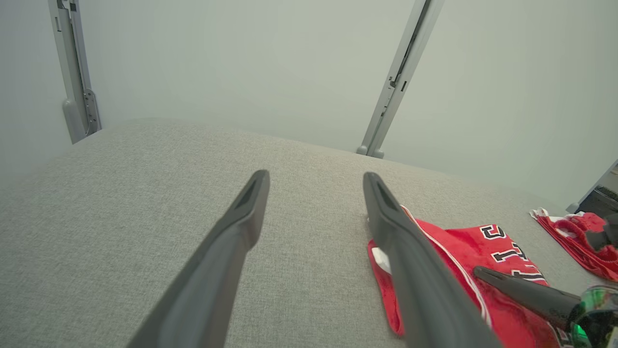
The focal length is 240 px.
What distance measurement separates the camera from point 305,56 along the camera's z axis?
2.429 ft

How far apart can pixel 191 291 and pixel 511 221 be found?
537mm

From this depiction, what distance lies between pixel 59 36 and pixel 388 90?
973mm

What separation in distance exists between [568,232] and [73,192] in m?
0.769

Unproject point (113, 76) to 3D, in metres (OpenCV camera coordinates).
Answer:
(-0.649, -0.298, 0.758)

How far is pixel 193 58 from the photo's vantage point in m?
0.737

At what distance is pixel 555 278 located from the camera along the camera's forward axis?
1.024 ft

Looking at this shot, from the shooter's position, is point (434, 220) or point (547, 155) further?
point (547, 155)

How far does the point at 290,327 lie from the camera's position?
0.196 metres

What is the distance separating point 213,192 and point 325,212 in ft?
0.485

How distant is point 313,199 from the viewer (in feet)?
1.080

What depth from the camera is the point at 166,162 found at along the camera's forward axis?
336mm

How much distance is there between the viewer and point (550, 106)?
0.814 metres

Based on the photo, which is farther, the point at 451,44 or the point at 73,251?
the point at 451,44

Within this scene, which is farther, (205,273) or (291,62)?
(291,62)

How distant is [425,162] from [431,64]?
37.1 centimetres

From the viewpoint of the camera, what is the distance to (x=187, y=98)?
31.60 inches

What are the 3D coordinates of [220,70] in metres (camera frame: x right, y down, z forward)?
(-0.286, -0.309, 0.758)

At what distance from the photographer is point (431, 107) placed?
0.827 metres

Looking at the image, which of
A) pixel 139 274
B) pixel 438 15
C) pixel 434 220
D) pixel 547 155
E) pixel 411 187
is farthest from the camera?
pixel 547 155

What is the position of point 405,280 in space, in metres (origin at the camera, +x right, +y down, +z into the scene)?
(0.027, 0.032, 0.065)

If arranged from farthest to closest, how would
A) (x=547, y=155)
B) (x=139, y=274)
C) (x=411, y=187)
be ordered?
(x=547, y=155) > (x=411, y=187) > (x=139, y=274)

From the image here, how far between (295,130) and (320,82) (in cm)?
19.0
